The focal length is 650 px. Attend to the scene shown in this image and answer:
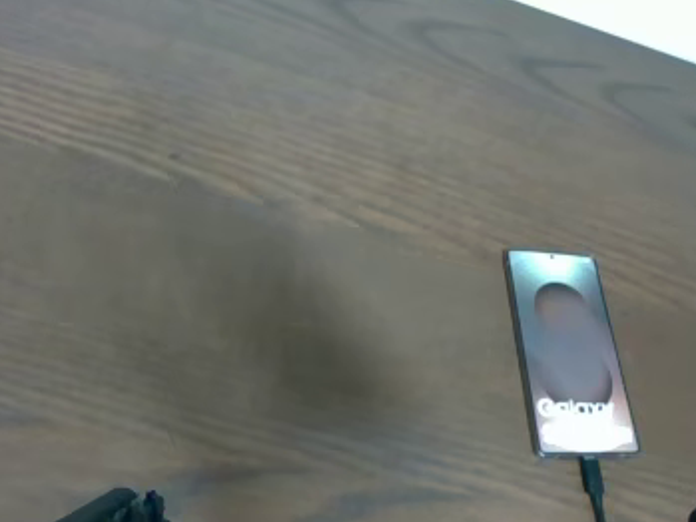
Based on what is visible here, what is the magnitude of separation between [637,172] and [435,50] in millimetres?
219

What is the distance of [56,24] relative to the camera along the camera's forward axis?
0.529 meters

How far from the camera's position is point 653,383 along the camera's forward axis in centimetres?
45.6

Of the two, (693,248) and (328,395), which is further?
(693,248)

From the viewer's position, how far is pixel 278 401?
1.306 ft

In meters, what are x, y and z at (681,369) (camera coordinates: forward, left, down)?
(0.468, -0.256, 0.083)

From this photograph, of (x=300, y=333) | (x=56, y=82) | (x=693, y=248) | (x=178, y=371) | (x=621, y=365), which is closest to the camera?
(x=178, y=371)

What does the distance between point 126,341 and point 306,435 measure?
0.120m

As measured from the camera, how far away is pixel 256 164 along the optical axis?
1.619 feet

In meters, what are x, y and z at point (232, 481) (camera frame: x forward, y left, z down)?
(0.367, 0.064, 0.124)

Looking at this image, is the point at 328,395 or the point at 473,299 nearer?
the point at 328,395

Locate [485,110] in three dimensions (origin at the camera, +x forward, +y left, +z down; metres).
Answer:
(0.581, -0.125, -0.135)

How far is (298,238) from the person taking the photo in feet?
1.525

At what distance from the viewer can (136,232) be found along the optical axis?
0.443m

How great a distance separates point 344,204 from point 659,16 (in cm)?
43.7

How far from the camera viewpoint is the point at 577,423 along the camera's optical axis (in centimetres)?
42.3

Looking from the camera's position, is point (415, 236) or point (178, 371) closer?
point (178, 371)

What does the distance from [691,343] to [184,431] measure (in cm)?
38.2

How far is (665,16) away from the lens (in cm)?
66.7

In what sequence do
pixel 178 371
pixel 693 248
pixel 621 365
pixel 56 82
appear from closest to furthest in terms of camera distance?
pixel 178 371 → pixel 621 365 → pixel 56 82 → pixel 693 248

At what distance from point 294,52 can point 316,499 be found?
0.370 metres

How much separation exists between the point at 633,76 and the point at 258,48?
0.386m

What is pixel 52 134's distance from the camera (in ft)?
1.552
